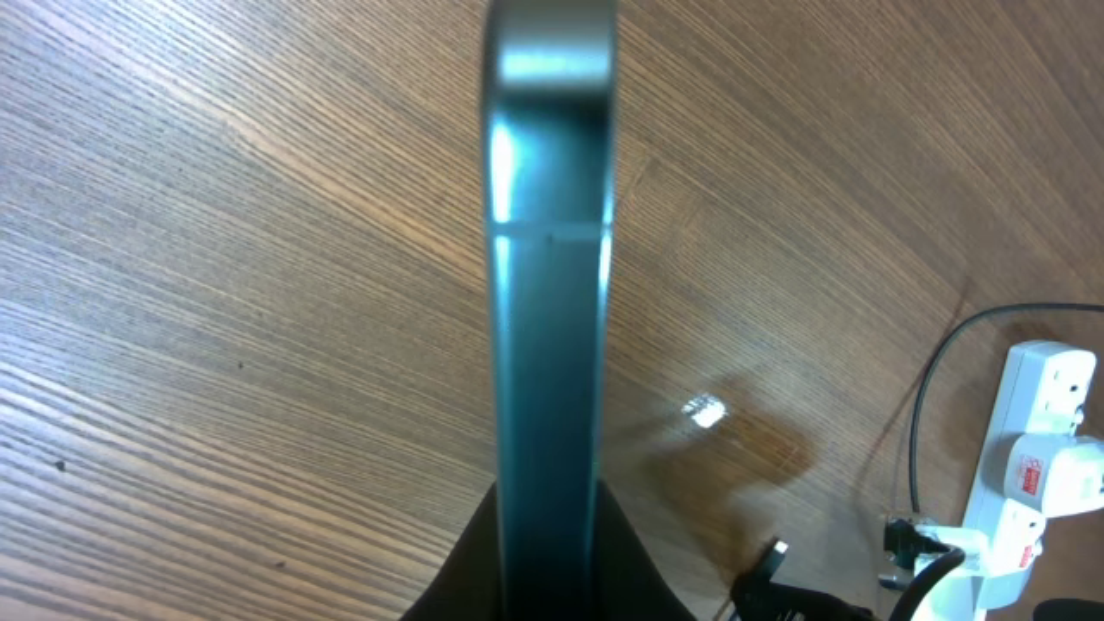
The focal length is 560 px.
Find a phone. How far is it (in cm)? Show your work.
Location: (552, 311)
Edge pixels: (492, 309), (606, 311)
Size in the image = √((606 - 492)² + (311 - 309)²) = 114 px
Physical size ≈ 1.1 cm
Depth = focal length · physical size / size in the image = 560 · 1.1 / 114 = 5.4 cm
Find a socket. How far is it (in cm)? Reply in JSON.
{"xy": [1035, 466], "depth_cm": 36.4}
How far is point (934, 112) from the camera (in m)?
0.326
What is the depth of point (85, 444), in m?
0.240
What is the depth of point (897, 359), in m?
0.365
